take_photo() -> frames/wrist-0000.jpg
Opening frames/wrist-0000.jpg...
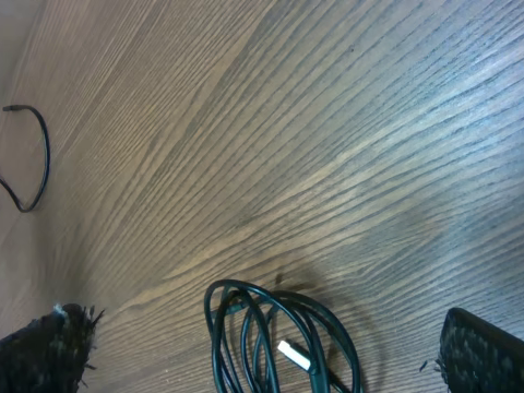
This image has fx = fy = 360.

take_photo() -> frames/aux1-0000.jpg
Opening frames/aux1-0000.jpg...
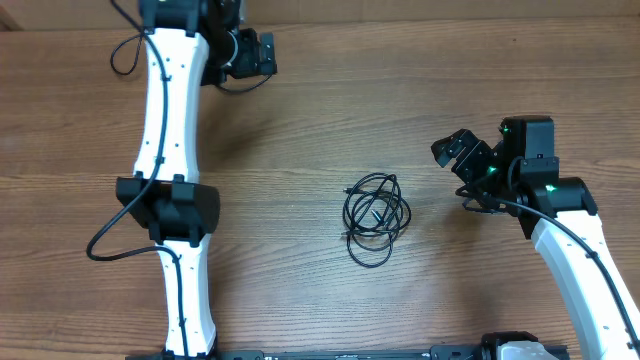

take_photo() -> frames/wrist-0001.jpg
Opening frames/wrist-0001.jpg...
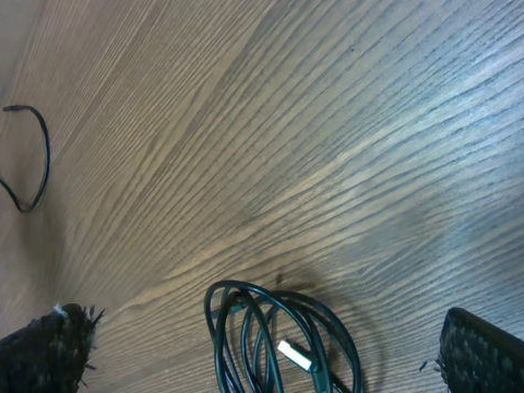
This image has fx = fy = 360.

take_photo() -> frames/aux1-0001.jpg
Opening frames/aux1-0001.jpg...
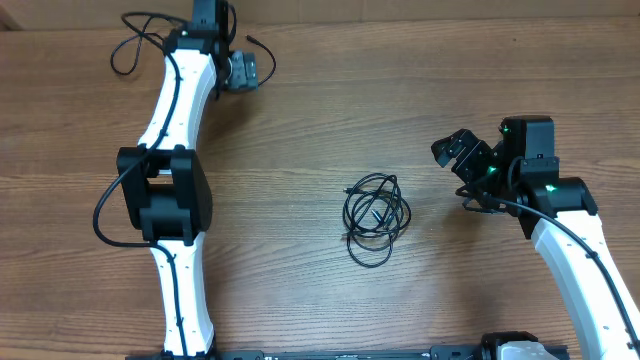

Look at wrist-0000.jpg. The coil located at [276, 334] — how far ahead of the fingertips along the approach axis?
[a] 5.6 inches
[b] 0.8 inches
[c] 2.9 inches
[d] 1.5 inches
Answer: [a]
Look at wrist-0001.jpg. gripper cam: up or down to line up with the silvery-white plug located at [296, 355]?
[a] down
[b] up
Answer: [a]
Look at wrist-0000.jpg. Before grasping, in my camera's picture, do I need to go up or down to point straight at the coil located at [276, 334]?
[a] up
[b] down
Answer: [b]
